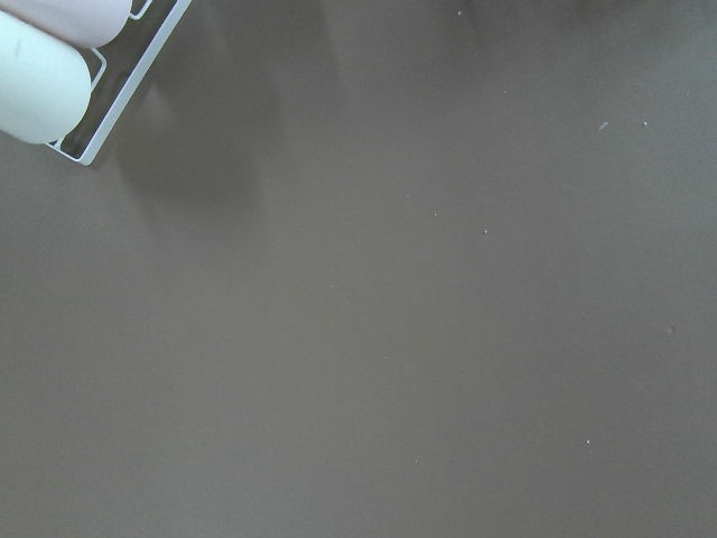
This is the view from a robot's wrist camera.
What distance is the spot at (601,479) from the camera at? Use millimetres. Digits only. 396
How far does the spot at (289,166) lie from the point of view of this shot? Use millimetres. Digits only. 426
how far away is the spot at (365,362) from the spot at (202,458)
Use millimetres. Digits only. 151
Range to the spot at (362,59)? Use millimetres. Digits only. 429
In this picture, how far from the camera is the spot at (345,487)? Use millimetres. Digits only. 407
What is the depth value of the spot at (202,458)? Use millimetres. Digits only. 415
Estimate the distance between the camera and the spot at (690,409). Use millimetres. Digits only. 395
